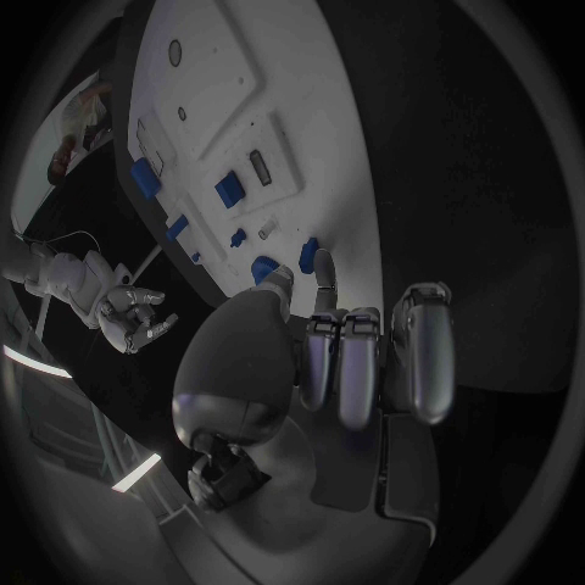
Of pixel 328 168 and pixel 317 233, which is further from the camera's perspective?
pixel 317 233

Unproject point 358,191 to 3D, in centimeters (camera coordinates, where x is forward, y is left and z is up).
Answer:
(11.1, -4.7, 6.1)

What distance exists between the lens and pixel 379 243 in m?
0.132

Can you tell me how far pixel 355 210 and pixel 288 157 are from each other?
62 mm

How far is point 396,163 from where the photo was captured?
0.090 m

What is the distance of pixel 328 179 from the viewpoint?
115 millimetres

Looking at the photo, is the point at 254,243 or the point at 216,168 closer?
the point at 216,168

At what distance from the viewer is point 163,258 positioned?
1.054 m

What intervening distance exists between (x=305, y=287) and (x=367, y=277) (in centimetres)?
8.0

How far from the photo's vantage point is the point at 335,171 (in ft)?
0.356

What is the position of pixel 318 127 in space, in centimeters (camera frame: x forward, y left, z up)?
(9.2, -1.5, 9.1)

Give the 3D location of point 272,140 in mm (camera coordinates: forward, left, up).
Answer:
(102, 18, 90)

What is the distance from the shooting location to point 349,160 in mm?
99

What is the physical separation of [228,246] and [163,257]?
125.6cm

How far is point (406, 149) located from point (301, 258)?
11.2 centimetres

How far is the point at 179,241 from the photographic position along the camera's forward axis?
0.289 meters

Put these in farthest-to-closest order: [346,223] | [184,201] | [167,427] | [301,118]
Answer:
[167,427], [184,201], [346,223], [301,118]

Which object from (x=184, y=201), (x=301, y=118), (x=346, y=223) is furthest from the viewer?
(x=184, y=201)

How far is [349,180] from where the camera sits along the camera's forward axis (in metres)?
0.109

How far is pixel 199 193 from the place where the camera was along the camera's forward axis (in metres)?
0.184

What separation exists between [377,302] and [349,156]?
0.414ft

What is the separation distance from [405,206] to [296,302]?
174 millimetres

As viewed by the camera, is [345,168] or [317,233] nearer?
[345,168]
